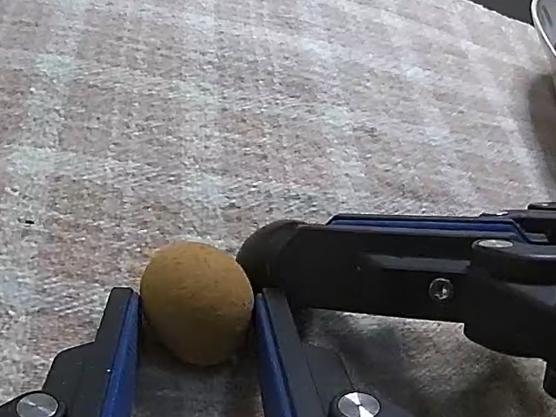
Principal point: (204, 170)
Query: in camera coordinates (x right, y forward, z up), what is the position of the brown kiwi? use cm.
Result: [0.0, 11.2, -2.9]
